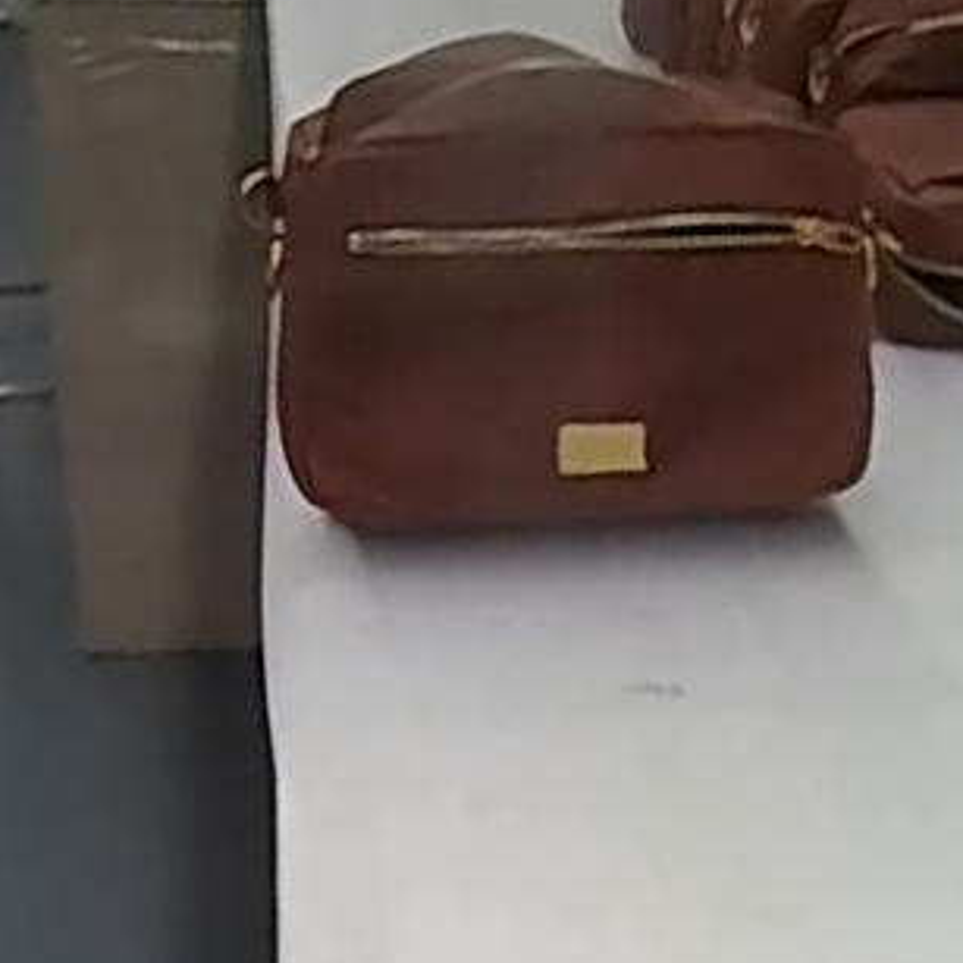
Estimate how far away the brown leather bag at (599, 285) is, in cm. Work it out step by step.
Edges: (272, 285), (870, 285)
Real size ≈ 19.3 cm
Apparent size = 870 - 272 = 598 px
Focal length ≈ 1850 px
Distance = focal length · real size / apparent size = 1850 · 19.3 / 598 = 59.7 cm
